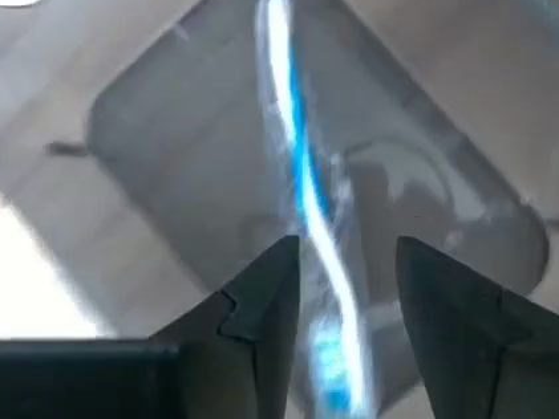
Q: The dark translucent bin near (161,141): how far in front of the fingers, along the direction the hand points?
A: Around 0.075 m forward.
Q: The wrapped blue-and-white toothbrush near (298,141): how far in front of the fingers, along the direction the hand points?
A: Around 0.061 m forward.
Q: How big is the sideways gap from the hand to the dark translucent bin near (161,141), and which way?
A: About 0.072 m left.
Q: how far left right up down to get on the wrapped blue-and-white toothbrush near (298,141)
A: 0.015 m left and 0.016 m up to line up with the wrapped blue-and-white toothbrush near (298,141).
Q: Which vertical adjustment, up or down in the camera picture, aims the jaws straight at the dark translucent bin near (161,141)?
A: Move up in the image.
